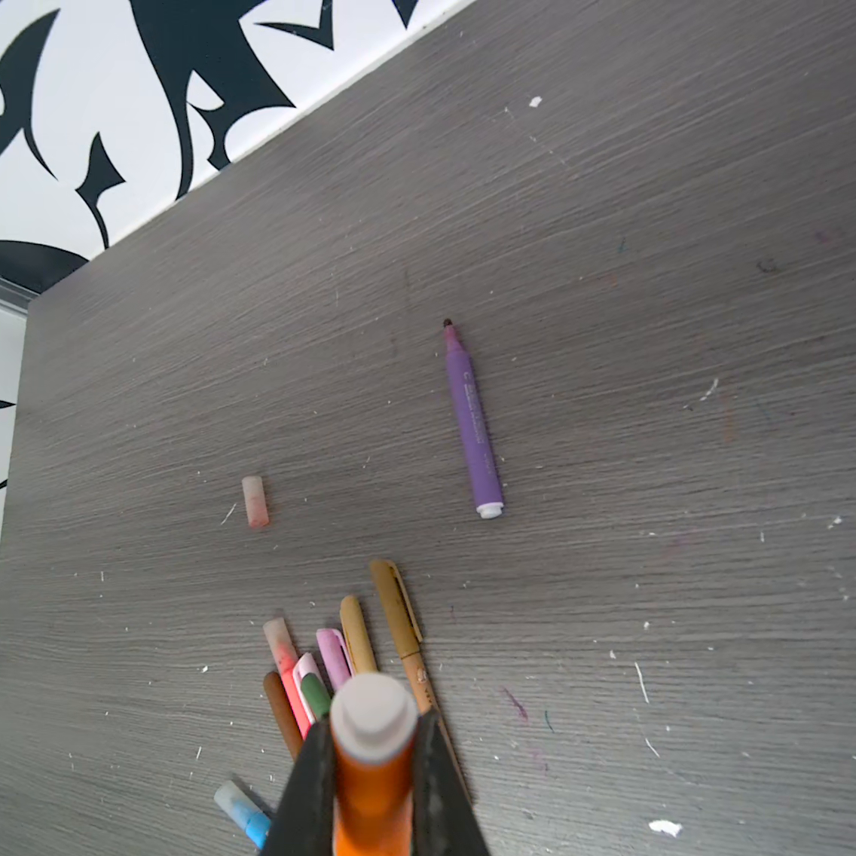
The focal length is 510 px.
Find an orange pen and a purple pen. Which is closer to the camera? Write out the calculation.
Orange pen: at (371, 710), depth ≈ 8.3 cm
Purple pen: at (457, 359), depth ≈ 31.4 cm
Depths: 8.3 < 31.4
Answer: orange pen
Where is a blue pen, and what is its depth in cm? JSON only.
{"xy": [231, 799], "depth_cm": 36.7}
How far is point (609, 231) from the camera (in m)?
0.291
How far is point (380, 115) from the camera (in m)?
0.413
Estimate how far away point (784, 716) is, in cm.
21.4
